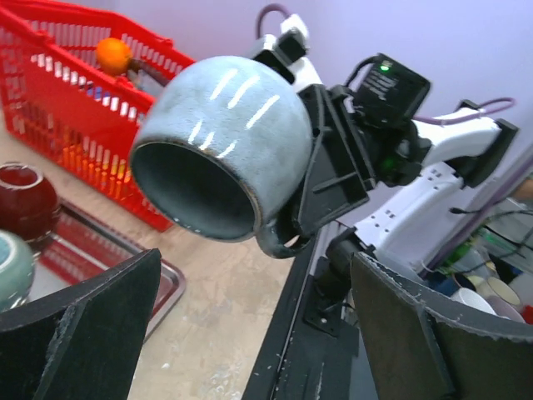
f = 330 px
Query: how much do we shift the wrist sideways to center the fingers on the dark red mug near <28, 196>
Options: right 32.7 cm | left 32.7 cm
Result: left 32.7 cm
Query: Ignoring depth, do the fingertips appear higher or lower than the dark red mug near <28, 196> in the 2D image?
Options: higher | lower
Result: lower
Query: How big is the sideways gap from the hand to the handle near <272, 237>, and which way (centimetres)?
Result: Right 0.9 cm
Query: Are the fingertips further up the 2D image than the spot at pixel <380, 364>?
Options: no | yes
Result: yes
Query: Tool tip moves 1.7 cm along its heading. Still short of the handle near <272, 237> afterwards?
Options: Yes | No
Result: Yes
